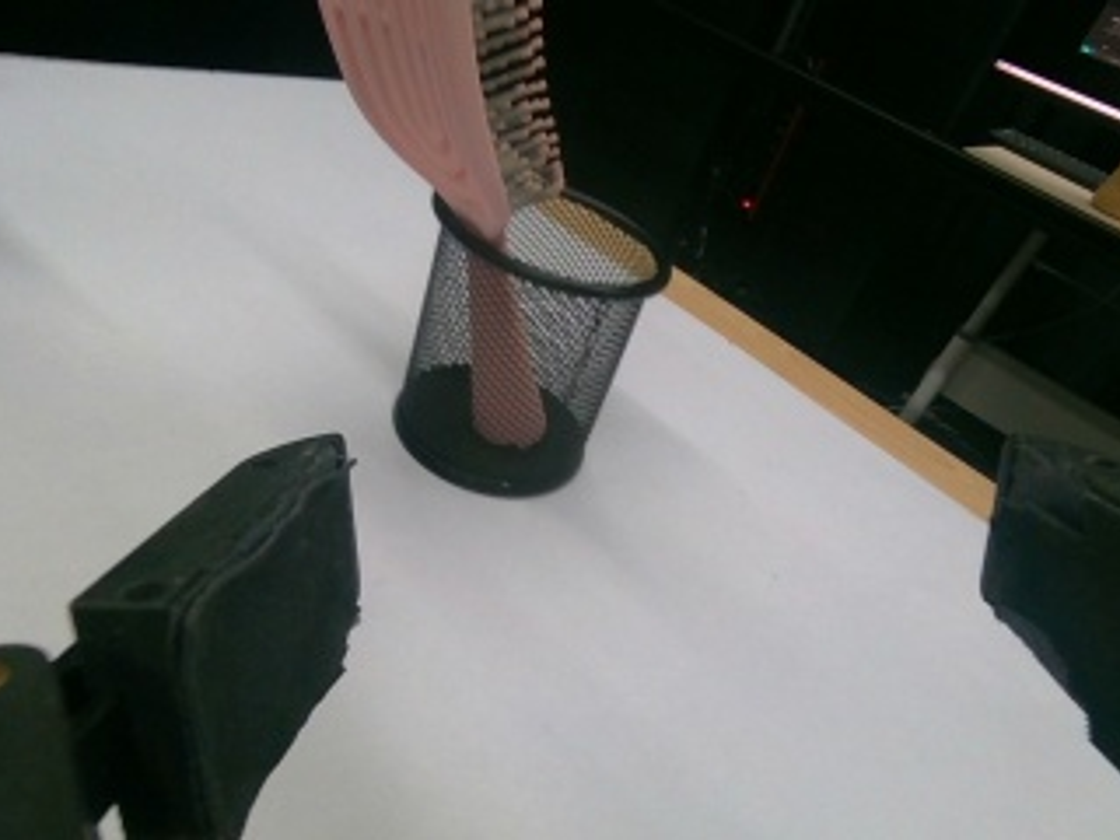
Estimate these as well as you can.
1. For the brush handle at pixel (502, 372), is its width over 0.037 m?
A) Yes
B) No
B
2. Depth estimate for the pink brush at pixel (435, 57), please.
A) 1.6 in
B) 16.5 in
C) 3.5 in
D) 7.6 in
D
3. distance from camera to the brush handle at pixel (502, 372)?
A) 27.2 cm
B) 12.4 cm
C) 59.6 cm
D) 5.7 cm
A
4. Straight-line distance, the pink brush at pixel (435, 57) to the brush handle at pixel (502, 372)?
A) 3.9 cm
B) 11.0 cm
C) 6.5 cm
B
